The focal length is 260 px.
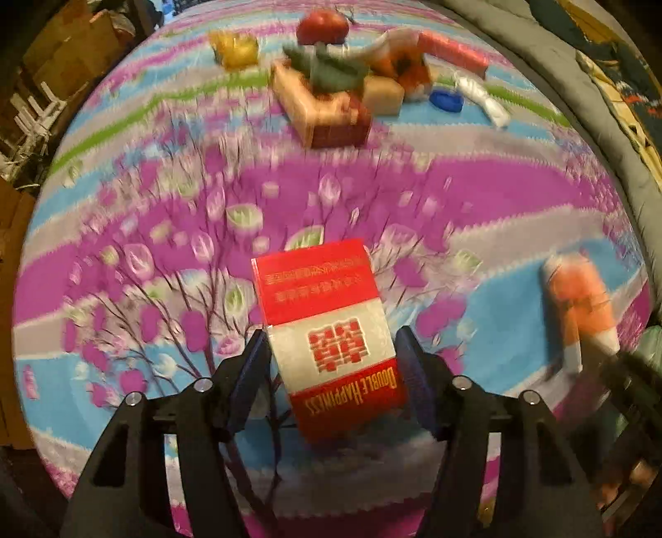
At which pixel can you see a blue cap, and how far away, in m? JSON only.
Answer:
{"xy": [445, 101], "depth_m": 0.214}

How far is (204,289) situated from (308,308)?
0.074m

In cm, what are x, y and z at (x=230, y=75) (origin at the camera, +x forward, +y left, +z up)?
(21.6, 12.4, 23.9)

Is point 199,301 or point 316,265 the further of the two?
point 199,301

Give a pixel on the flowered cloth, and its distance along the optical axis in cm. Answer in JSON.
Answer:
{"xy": [496, 198], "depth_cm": 17.6}

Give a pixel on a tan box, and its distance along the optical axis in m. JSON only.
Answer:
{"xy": [318, 108], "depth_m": 0.157}

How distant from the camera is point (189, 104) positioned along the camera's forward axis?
7.62 inches

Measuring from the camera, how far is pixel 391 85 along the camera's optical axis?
0.184 m

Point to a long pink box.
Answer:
(453, 51)

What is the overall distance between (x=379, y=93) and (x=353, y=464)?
273 mm

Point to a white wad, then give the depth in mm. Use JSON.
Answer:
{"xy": [482, 99], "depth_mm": 217}

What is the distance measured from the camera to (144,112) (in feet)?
0.631

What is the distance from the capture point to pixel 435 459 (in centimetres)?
10.6

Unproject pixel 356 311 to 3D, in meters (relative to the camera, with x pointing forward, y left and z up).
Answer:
(0.106, -0.010, -0.016)

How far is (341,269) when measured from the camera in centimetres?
10.8

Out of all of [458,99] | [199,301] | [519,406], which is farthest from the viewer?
[458,99]

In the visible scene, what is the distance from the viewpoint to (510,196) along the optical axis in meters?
0.180

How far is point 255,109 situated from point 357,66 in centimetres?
10.2

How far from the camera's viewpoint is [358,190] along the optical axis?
16.3 centimetres

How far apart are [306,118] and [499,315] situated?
7.33 inches

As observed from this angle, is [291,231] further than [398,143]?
No

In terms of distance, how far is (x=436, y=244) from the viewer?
6.06 inches

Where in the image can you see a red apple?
(323, 27)
